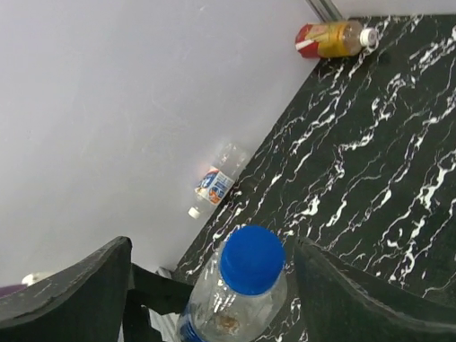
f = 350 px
Suppose a robot labels objects in order along a horizontal pass, and the white cap located at (369,35) gets a later label than the blue cap located at (253,251). Did it start at the right or left?
left
Compared with the blue cap located at (253,251), does the white cap located at (369,35) need the focus ring turned more toward minimum focus?
no
Is the horizontal gap from the white cap located at (369,35) to the right edge bigger than half the image width?
no
